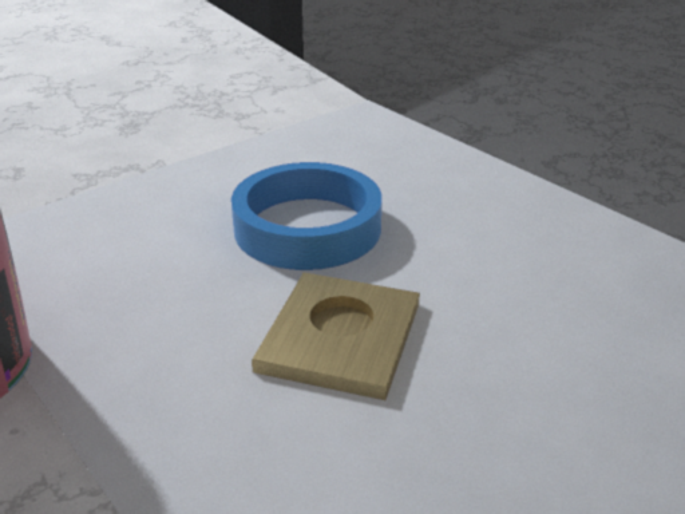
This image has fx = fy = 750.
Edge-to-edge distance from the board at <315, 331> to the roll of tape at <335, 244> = 0.5 inches
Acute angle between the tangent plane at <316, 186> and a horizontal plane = 90 degrees
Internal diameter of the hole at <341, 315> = 1.3 inches
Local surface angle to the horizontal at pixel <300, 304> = 0 degrees
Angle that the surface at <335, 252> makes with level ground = 90 degrees
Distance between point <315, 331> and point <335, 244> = 2.8 inches
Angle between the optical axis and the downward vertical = 56 degrees
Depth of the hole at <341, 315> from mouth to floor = 0.3 inches
